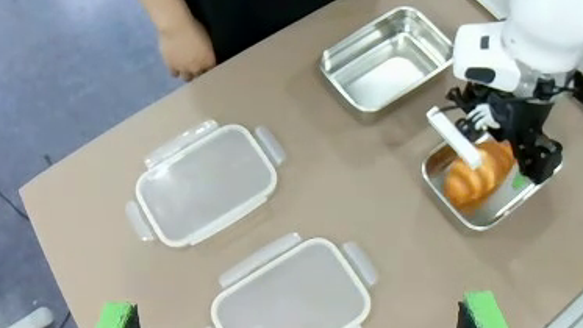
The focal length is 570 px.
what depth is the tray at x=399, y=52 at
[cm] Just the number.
87.9
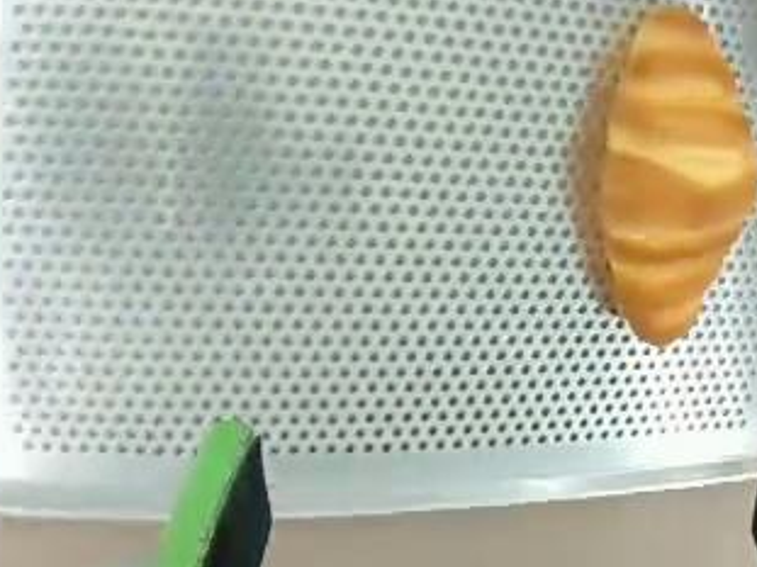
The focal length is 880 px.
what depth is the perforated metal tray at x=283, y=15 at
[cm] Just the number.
32.6
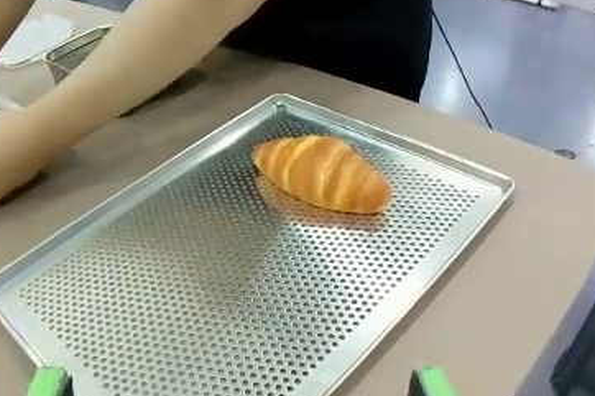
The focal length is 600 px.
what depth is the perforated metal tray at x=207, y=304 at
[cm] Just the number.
47.0
